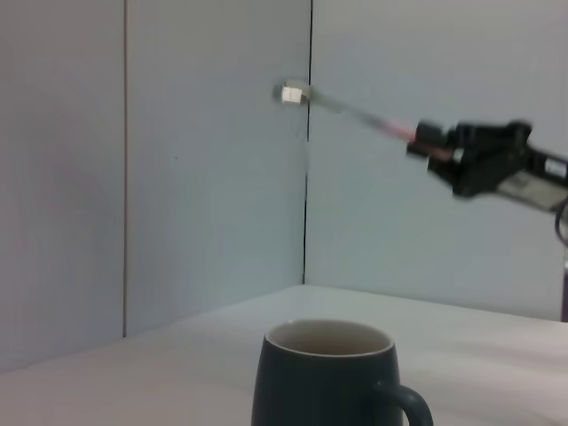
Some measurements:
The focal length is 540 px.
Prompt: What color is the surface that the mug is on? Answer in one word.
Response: White

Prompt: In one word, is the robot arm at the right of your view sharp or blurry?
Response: Blurry

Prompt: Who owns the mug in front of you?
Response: I can't tell who owns the mug from this photo.

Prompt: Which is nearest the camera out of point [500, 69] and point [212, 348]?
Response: point [212, 348]

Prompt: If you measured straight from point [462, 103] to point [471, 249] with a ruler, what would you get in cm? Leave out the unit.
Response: 22.4

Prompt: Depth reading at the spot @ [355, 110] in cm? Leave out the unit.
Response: 92.5

